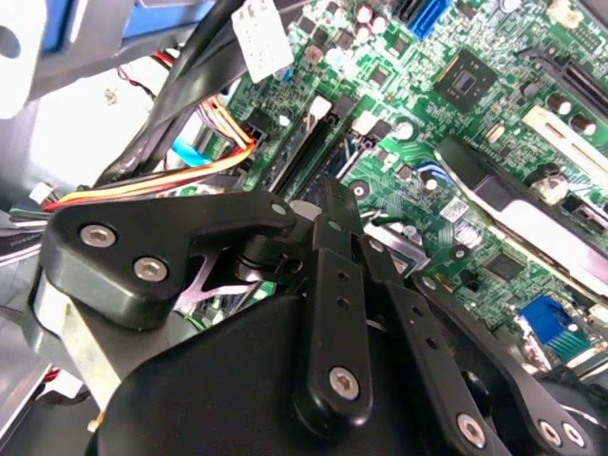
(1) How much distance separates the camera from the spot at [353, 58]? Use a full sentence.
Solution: Seen from the camera, the spot at [353, 58] lies at a depth of 168 millimeters.
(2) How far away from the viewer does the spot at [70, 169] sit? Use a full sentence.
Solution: The estimated depth of the spot at [70, 169] from the camera is 217 millimeters.
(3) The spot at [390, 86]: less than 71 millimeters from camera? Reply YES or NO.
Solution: NO
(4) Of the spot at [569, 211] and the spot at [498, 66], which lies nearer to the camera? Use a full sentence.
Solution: In the comparison between the spot at [569, 211] and the spot at [498, 66], the closer to the camera is the spot at [498, 66].
